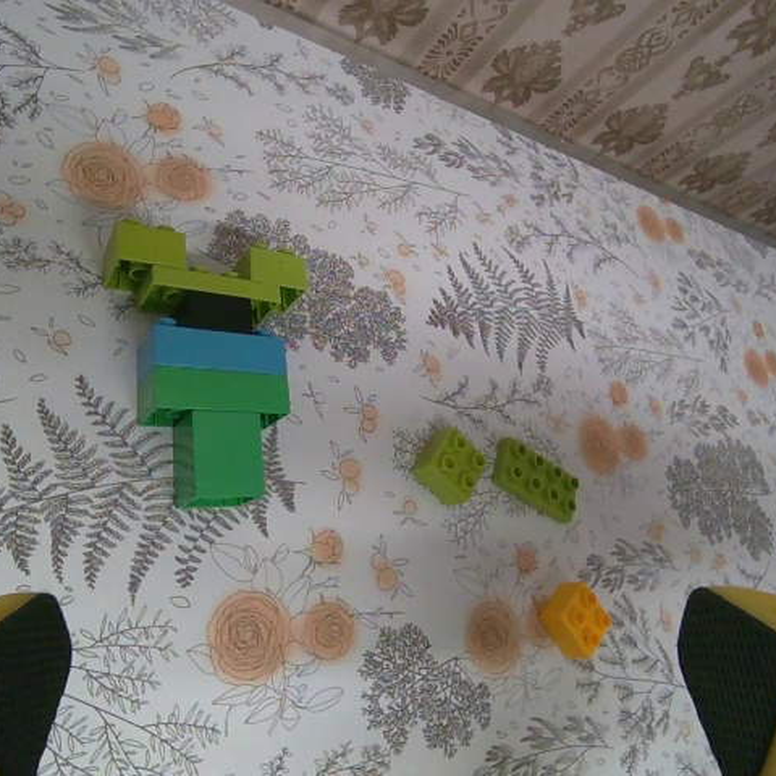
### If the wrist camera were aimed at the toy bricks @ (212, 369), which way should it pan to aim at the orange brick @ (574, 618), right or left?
right

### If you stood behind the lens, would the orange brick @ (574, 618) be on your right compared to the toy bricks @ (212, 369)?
yes

